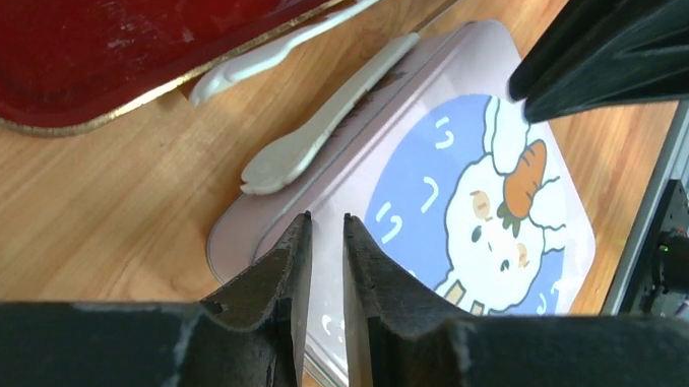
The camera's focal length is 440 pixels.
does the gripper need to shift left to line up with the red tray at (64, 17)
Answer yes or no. yes
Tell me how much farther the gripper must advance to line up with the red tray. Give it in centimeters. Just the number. 6.8
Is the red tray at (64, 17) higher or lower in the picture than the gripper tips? higher
